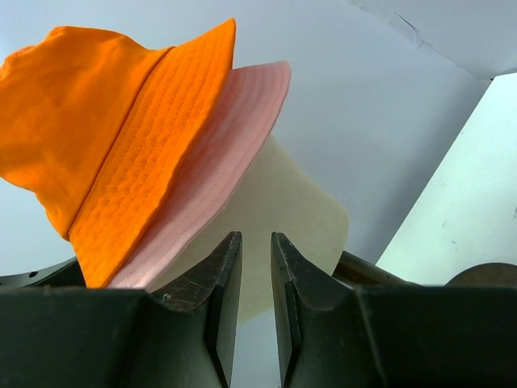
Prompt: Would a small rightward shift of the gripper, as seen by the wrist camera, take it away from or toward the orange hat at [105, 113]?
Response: away from

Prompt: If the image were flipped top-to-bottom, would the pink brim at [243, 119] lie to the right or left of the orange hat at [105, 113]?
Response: right

